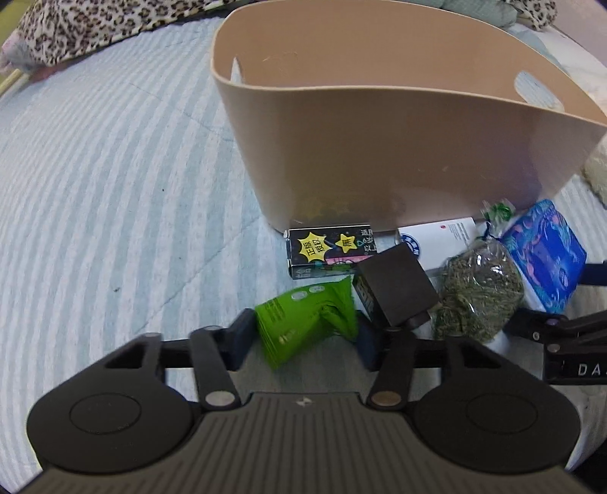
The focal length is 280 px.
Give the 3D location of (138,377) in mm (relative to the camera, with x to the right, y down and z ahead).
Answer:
(-45, 35, 60)

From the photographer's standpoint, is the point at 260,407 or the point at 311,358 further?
the point at 311,358

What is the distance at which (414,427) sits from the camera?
49mm

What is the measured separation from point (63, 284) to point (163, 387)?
0.189 meters

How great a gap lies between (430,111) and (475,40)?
262 millimetres

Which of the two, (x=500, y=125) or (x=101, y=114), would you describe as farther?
(x=101, y=114)

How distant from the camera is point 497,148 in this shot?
114mm

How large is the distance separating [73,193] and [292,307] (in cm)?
24.6

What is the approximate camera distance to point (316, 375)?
145 millimetres

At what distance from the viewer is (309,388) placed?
14.1cm

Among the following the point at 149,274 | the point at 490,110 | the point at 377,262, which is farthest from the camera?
the point at 149,274

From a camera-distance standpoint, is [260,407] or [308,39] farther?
[308,39]

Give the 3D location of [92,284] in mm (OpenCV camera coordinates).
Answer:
(-158, 28, 167)

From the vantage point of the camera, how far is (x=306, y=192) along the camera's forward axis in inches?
5.51

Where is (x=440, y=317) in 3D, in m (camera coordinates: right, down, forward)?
(0.079, 0.041, 0.148)

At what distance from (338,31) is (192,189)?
20.5cm

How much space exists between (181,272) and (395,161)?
0.145 metres

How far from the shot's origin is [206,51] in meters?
0.338

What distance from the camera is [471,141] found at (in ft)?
0.357

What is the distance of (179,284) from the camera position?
170mm

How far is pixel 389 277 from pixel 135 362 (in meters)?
0.124

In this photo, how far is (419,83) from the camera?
0.882 ft

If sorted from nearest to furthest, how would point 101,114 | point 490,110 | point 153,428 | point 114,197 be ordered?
point 153,428, point 490,110, point 114,197, point 101,114
